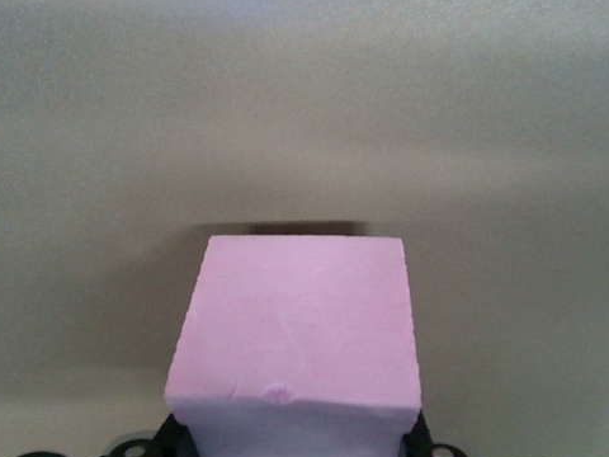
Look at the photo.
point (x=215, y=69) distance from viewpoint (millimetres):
154
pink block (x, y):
(x=294, y=353)
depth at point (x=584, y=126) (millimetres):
167
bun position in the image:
no bun in view
